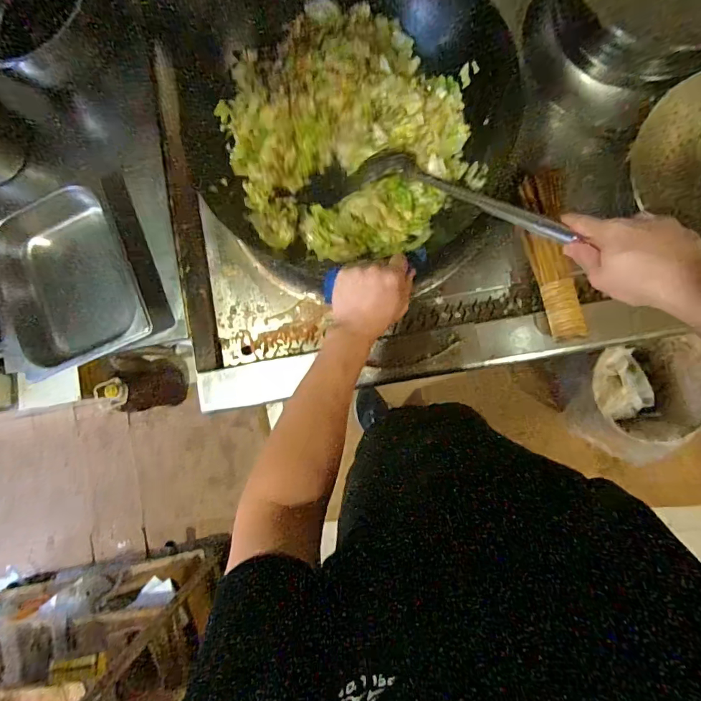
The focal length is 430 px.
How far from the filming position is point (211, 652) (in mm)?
438

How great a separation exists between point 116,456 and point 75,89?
1.285 metres

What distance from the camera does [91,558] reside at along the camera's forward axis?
4.880 feet

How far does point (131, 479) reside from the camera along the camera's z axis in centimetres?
158.3

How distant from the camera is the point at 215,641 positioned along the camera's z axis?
1.453ft

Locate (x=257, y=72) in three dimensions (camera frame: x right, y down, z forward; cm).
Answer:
(-15.0, -44.2, 65.7)

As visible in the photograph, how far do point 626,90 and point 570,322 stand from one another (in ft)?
1.307

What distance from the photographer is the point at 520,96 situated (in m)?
0.832

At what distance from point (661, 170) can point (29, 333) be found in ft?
3.858

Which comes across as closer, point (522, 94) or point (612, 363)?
point (522, 94)

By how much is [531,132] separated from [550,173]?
0.086m

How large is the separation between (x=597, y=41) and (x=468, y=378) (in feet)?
3.187

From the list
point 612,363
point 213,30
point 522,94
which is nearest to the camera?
point 213,30

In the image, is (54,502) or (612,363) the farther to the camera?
(54,502)

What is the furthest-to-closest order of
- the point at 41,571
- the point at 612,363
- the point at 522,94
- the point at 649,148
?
the point at 41,571 > the point at 612,363 > the point at 522,94 > the point at 649,148

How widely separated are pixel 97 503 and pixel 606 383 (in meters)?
1.727

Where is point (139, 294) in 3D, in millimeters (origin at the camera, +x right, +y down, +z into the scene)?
(-390, -103, 756)

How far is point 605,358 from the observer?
3.838ft

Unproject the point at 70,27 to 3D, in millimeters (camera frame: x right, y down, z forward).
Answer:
(-488, -562, 696)

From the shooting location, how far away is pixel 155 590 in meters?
1.156

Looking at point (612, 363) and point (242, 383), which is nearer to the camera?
point (242, 383)

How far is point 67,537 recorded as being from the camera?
58.93 inches

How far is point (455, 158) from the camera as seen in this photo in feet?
2.175
